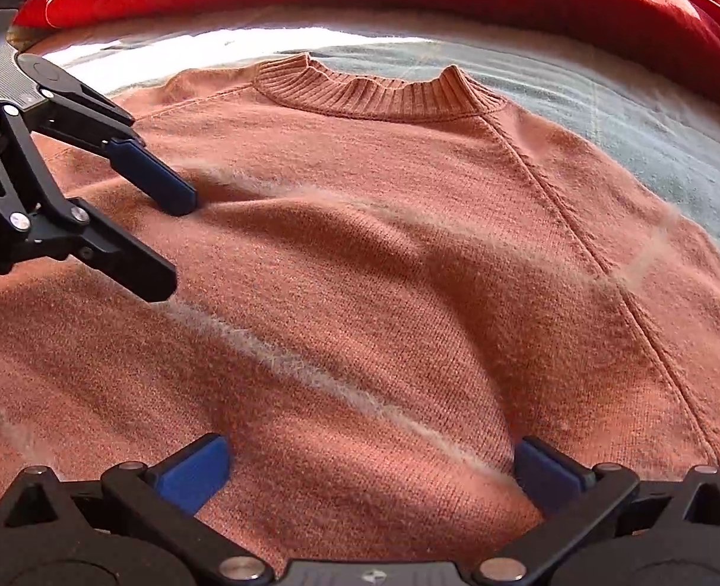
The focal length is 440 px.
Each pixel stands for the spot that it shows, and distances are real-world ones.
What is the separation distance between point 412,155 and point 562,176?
0.278 ft

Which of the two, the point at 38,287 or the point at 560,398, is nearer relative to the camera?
the point at 560,398

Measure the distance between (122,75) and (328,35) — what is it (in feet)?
0.784

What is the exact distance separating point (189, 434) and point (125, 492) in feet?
0.223

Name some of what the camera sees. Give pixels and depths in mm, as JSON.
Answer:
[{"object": "sweater", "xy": [419, 257], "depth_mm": 178}]

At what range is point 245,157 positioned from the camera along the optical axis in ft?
0.789

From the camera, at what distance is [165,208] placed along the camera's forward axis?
212mm

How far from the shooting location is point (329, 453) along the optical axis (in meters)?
0.133

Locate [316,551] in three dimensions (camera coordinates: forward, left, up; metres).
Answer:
(0.115, 0.014, -0.076)

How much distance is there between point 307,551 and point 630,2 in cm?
60.4

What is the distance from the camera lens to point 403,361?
153mm

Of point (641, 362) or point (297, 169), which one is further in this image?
point (297, 169)

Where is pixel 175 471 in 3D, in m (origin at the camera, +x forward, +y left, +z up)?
(0.095, 0.046, -0.043)

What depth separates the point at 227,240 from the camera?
0.638 feet

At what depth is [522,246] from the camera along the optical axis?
0.180 metres

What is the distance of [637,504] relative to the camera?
70mm

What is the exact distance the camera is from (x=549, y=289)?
0.548ft

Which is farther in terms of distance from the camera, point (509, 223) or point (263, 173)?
point (263, 173)
